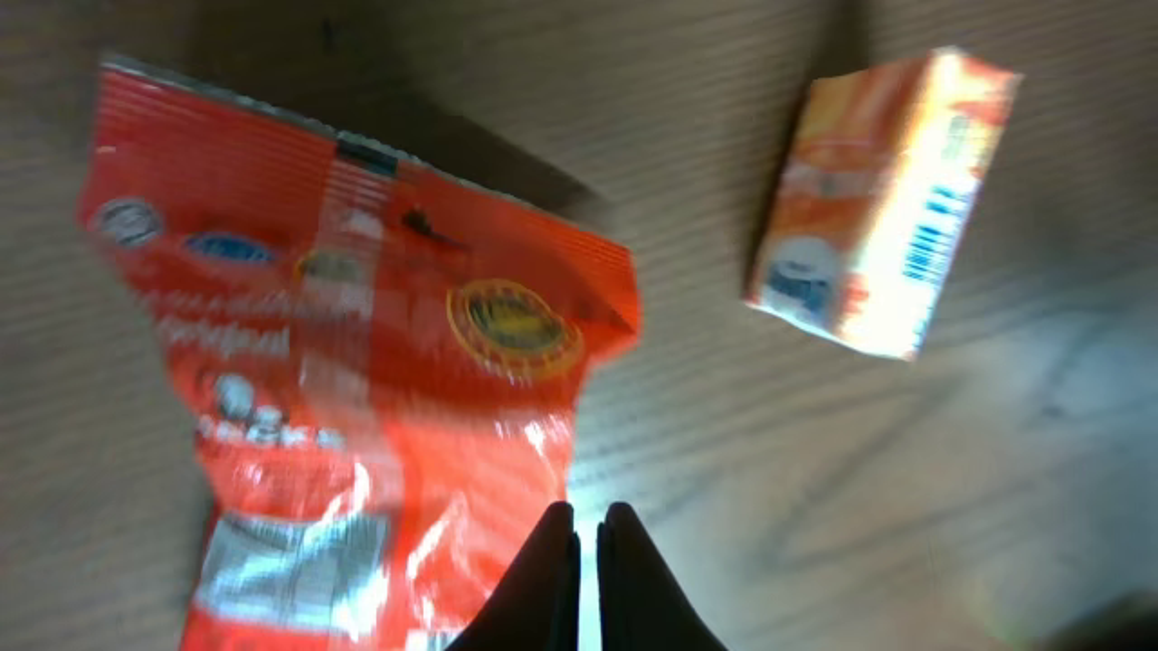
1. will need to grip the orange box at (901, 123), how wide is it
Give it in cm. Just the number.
5.3
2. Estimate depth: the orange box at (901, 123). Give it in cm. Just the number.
13.9
